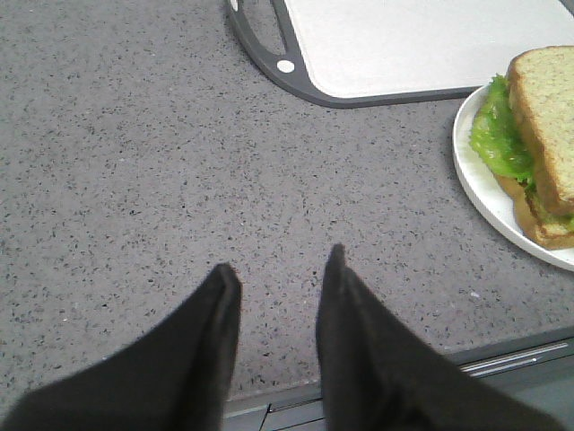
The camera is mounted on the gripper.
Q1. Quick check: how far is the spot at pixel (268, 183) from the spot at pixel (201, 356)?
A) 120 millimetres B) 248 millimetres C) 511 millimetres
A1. B) 248 millimetres

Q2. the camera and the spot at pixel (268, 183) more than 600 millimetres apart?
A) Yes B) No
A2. B) No

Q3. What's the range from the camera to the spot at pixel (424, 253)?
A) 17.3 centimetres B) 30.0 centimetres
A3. B) 30.0 centimetres

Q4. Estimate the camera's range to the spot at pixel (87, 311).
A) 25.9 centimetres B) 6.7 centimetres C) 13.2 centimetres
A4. A) 25.9 centimetres

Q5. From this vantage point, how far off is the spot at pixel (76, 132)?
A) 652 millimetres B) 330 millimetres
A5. B) 330 millimetres

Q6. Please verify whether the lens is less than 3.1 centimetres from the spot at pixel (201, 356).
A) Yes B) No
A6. B) No

